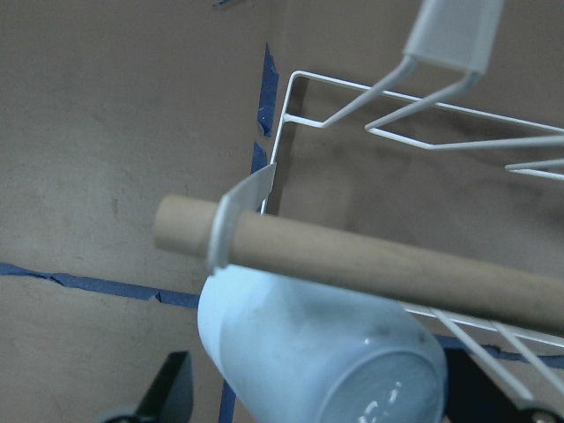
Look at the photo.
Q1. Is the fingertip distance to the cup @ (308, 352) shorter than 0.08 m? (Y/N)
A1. Y.

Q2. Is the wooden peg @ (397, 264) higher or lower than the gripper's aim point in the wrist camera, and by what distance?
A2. Up: 0.054 m.

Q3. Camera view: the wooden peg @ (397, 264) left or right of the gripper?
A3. Right.

